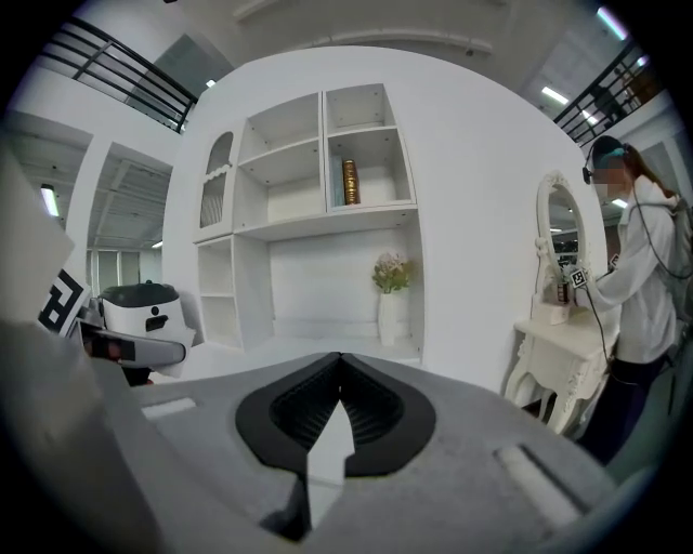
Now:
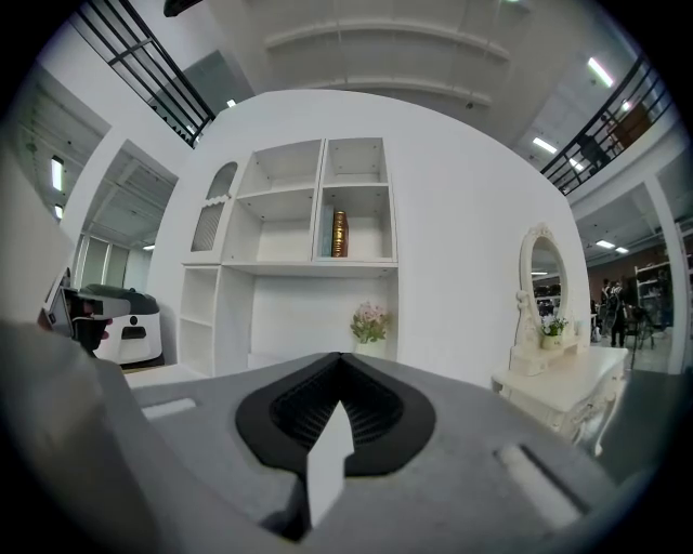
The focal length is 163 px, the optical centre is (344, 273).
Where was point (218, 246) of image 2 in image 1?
[227, 215]
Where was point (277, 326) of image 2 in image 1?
[298, 288]
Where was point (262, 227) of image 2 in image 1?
[268, 193]
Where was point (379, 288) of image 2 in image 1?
[398, 237]
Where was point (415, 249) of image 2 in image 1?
[430, 195]
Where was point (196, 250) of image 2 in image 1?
[205, 226]
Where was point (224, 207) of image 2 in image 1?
[227, 176]
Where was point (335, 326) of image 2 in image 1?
[355, 279]
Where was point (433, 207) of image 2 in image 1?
[445, 151]
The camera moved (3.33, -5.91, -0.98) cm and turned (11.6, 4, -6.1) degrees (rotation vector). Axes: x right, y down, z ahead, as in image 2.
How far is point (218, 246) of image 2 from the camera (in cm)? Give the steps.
Same point in image 1: (227, 215)
Lens distortion: too large to triangulate
Estimated depth ≈ 58.9 cm
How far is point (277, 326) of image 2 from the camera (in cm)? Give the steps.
Same point in image 1: (298, 288)
Lens distortion: small
With the camera's turn undone = (298, 288) rotated by (-11.6, -4, 6.1) degrees = (280, 317)
Disparity in y = 317 - 326 = -9 px, too small to triangulate
Estimated depth ≈ 76.1 cm
